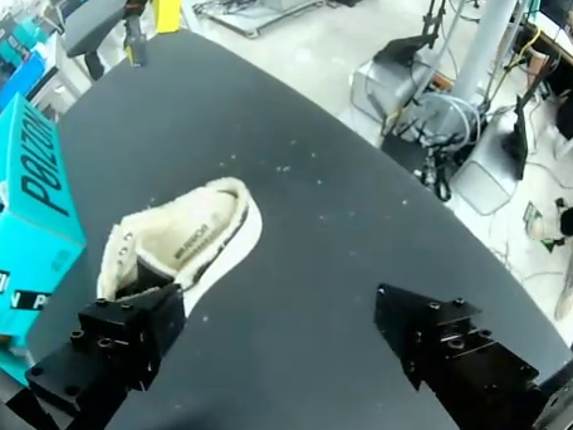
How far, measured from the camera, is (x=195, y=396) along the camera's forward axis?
0.241 meters

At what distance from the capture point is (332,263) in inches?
10.87

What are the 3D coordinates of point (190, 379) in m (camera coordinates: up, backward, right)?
(-0.190, -0.249, -0.108)

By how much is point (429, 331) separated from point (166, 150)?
0.387 metres

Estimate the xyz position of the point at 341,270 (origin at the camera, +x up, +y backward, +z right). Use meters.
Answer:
(-0.059, -0.272, 0.058)

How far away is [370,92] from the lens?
0.957 meters

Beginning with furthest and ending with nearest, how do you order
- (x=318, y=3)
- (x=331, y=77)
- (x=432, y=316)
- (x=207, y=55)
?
(x=318, y=3) → (x=331, y=77) → (x=207, y=55) → (x=432, y=316)

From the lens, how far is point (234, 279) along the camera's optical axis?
0.283 meters

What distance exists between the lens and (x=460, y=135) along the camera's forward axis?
0.848m

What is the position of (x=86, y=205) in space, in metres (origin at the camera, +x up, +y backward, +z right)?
(0.010, -0.347, -0.329)

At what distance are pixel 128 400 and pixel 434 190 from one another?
3.581 feet

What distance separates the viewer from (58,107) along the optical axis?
3.585 ft

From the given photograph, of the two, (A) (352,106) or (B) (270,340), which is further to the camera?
(A) (352,106)

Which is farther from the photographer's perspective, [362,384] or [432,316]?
[362,384]

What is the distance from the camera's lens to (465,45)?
4.269 ft

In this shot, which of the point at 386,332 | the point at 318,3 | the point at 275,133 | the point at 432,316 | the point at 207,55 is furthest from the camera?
the point at 318,3

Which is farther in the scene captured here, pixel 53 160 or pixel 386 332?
pixel 53 160

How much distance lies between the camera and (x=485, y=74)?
2.051 feet

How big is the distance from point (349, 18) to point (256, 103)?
5.941ft

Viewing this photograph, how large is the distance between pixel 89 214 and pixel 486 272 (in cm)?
56.2

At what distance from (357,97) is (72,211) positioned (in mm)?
1092

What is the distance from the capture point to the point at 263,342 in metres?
0.257

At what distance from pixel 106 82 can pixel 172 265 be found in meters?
0.514
